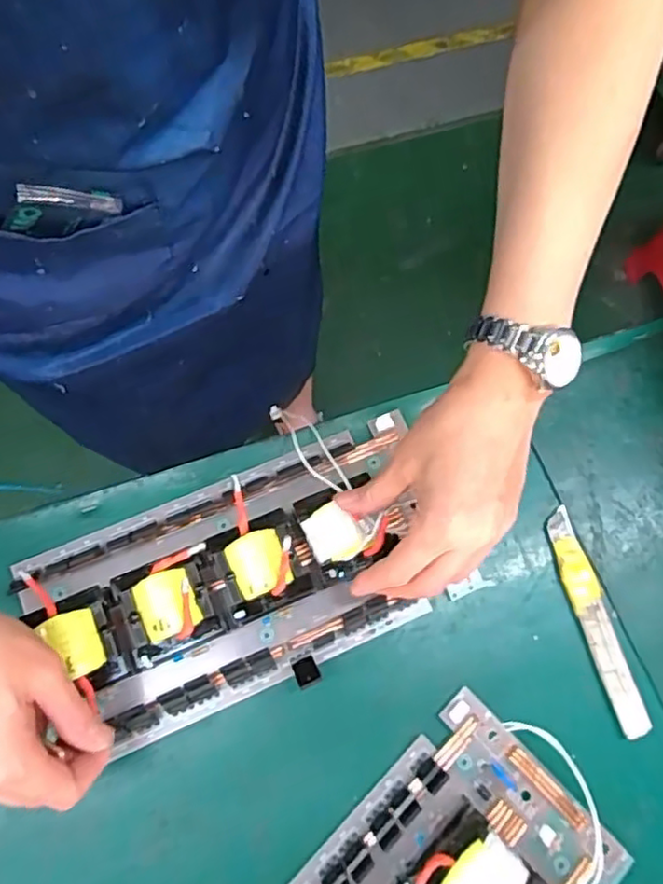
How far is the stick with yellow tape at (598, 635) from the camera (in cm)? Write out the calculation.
Opposite edges: (552, 513), (642, 737)
Physical size ≈ 16.5 cm
Size in the image = √((642 − 552)² + (737 − 513)²) = 241 px
Focal length ≈ 650 px
Distance = focal length × physical size ÷ size in the image = 650 × 16.5 ÷ 241 = 44.5 cm
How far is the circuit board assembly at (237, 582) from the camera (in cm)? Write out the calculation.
Opposite edges: (21, 603), (406, 427)
Physical size ≈ 27.5 cm
Size in the image = √((406 − 21)² + (603 − 427)²) = 423 px
Distance = focal length × physical size ÷ size in the image = 650 × 27.5 ÷ 423 = 42.3 cm
